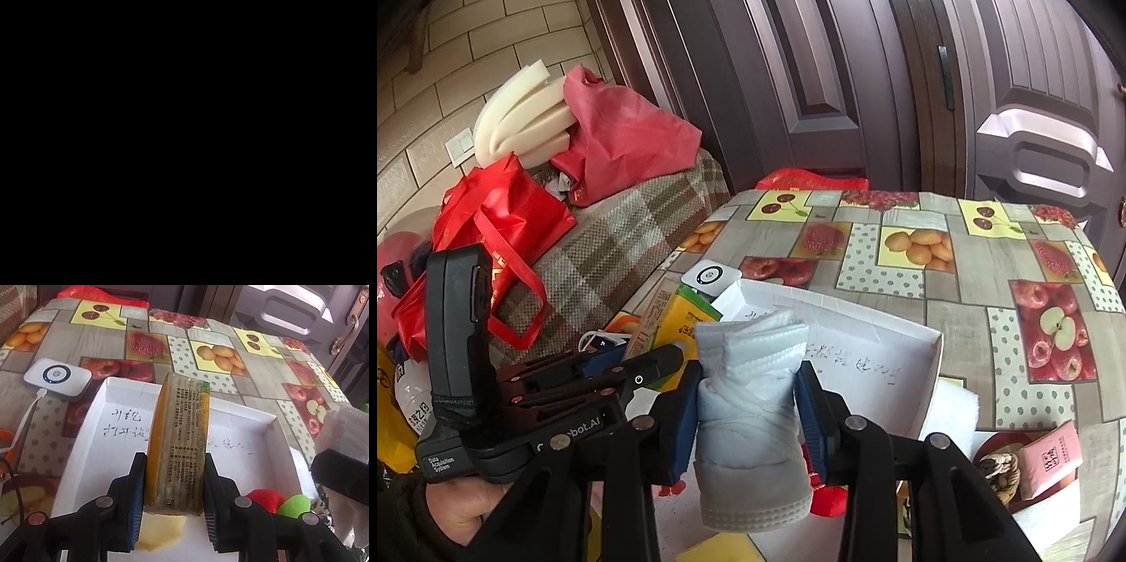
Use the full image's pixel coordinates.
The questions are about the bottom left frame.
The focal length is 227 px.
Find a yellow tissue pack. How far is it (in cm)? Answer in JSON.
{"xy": [178, 446], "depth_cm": 10.5}
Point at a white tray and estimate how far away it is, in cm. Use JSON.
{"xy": [279, 431], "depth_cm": 29.5}
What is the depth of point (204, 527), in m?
0.21
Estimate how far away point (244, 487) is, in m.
0.26
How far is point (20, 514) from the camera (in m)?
0.17
